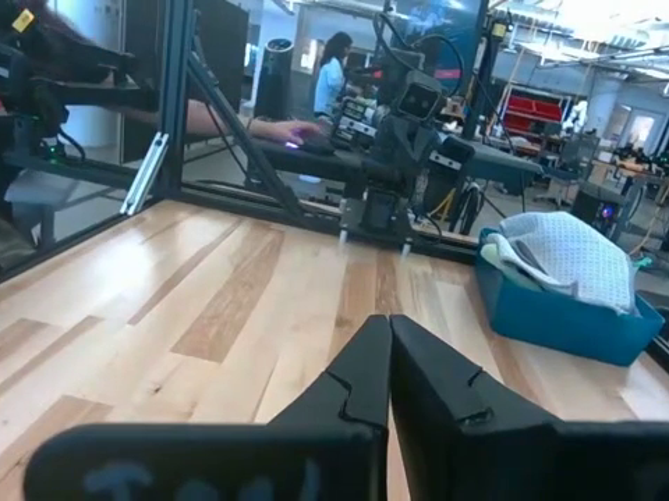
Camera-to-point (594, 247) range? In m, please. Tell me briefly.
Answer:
0.612 m from the camera.
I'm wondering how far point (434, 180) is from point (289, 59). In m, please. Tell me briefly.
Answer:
Best guess: 1.492 m.
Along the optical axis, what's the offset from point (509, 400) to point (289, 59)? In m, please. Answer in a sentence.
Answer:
Point (289, 59) is 1.835 m farther back.
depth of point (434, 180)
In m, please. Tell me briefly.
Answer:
0.626 m from the camera.
